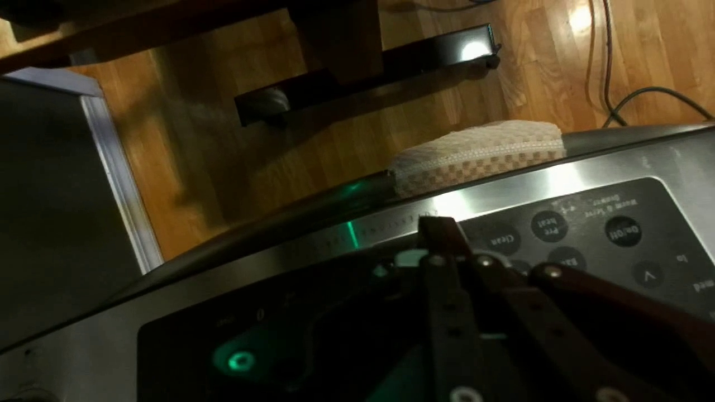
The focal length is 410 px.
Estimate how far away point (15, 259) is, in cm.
75.0
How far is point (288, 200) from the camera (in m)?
1.108
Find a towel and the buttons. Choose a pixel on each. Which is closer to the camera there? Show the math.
Towel: pixel (480, 153), depth ≈ 36.9 cm
Buttons: pixel (549, 225), depth ≈ 22.1 cm
Comparison: 22.1 < 36.9
Closer: buttons
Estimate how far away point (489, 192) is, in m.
0.235
